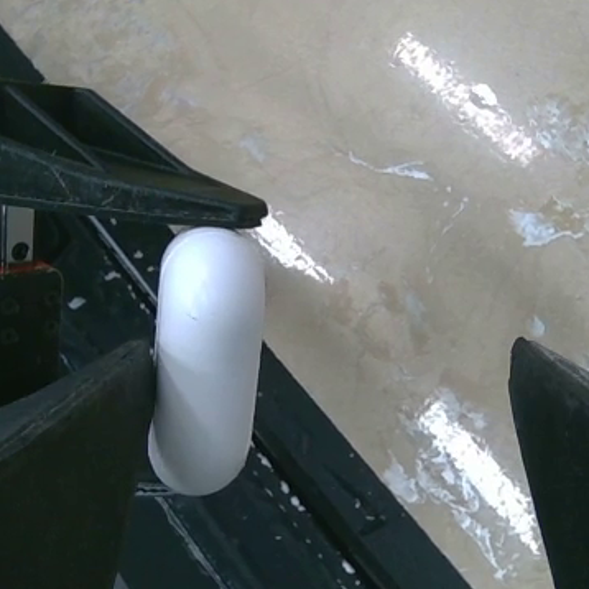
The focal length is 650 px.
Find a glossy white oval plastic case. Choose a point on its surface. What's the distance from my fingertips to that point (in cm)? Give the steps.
Where the fingertips would meet: at (332, 354), depth ≈ 14.9 cm
Glossy white oval plastic case: at (211, 290), depth ≈ 14.3 cm
Forward = object depth - fingertip depth = 14.3 - 14.9 = -0.6 cm
Right of the fingertips ≈ -2.7 cm
Down from the fingertips ≈ -1.5 cm
Total distance = √(forward² + right² + down²) = √((-0.6)² + (-2.7)² + (-1.5)²) = 3.1 cm
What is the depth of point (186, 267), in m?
0.14
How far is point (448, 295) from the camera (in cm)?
32.1
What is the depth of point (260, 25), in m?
0.37
